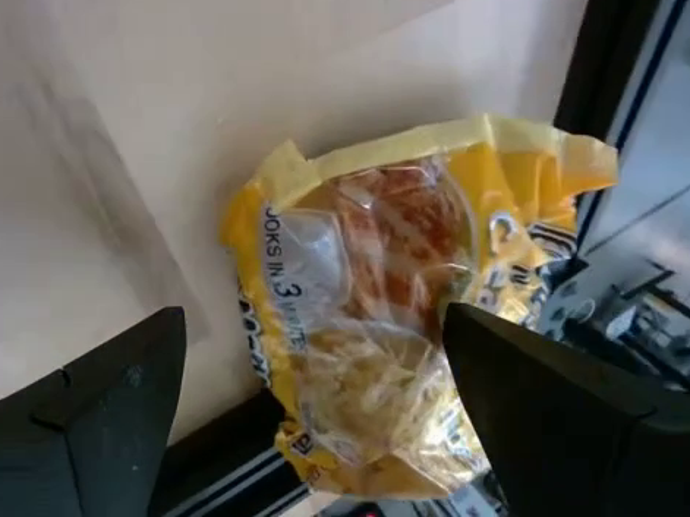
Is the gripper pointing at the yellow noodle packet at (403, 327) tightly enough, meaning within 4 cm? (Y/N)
Y
